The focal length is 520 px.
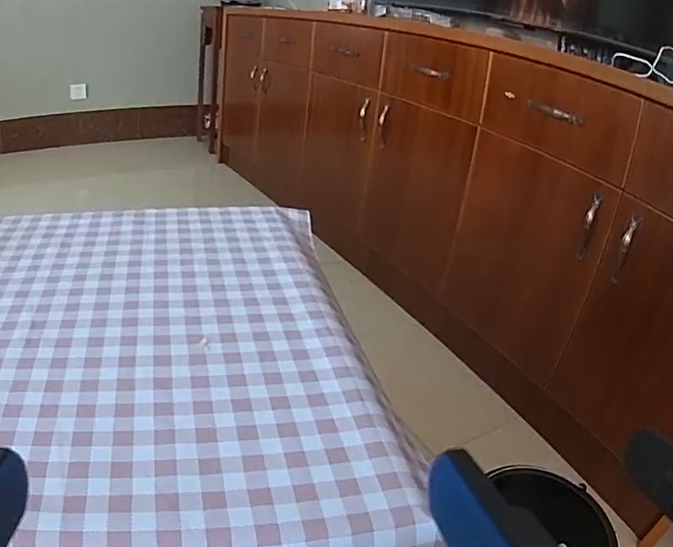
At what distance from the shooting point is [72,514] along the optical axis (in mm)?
253

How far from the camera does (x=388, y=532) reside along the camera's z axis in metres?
0.293

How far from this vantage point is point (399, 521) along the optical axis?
29.9 centimetres

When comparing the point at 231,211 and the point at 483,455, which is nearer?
the point at 231,211

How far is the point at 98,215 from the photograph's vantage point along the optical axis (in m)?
0.641

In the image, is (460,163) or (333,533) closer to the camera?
(333,533)

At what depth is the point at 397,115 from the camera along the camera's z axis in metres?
1.334

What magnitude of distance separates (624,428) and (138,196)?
1835 millimetres

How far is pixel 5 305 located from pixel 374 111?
1.178 m

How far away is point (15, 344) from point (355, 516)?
317 millimetres

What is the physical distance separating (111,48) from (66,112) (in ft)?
1.380

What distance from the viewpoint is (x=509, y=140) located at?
104.7cm

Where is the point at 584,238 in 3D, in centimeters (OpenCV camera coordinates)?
(48.7, -7.3, 92.3)

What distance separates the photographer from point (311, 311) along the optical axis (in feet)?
1.642

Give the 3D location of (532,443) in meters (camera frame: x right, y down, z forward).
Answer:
(0.451, 0.358, 1.049)

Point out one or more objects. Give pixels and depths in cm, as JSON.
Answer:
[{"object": "checked table", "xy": [68, 342], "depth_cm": 39.8}]

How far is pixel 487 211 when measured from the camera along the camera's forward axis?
1.135 m

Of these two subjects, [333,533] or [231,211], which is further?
[231,211]
